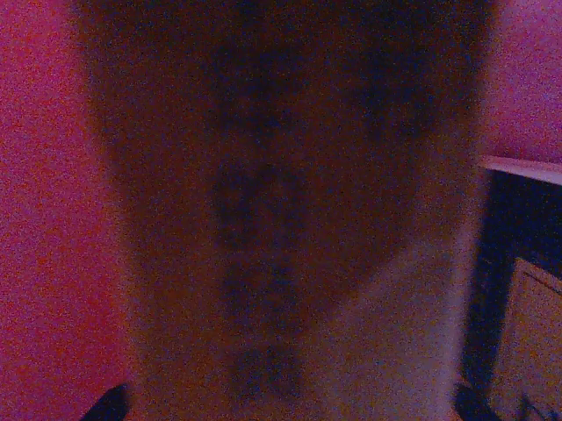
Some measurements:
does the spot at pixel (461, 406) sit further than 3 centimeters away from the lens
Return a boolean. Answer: true
